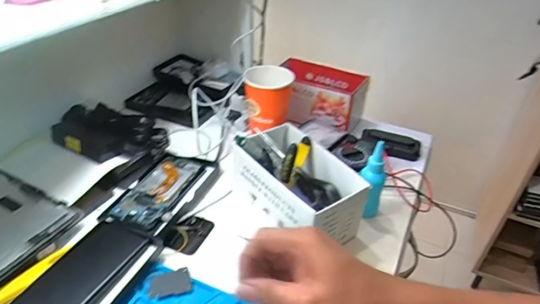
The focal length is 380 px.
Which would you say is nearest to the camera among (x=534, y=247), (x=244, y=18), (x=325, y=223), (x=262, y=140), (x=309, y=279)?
(x=309, y=279)

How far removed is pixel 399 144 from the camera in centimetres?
68.8

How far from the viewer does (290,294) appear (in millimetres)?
331

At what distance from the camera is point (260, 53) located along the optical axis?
0.845 meters

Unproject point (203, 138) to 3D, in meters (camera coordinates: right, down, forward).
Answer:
(-0.126, -0.026, 0.726)

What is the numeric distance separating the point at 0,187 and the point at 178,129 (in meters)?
0.305

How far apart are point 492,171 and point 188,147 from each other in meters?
1.143

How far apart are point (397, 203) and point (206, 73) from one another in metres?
0.517

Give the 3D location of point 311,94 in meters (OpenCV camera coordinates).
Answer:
(0.078, -0.109, 0.727)

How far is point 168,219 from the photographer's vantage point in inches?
21.02

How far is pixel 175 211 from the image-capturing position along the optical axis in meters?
0.548

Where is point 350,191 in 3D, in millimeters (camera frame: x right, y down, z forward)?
(107, 53, 515)

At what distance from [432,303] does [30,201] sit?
0.517 meters

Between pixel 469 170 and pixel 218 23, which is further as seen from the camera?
pixel 469 170

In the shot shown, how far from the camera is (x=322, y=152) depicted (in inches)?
21.24

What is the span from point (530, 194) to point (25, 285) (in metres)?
1.146

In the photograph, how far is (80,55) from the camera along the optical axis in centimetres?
72.1

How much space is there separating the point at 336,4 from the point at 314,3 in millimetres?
95

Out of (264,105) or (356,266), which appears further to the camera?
(264,105)

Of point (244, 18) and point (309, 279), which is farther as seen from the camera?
point (244, 18)

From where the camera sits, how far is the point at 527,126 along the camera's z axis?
1188 millimetres

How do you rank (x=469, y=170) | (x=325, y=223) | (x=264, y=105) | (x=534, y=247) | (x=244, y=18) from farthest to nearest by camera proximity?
(x=469, y=170), (x=534, y=247), (x=244, y=18), (x=264, y=105), (x=325, y=223)

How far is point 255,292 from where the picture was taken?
0.346m
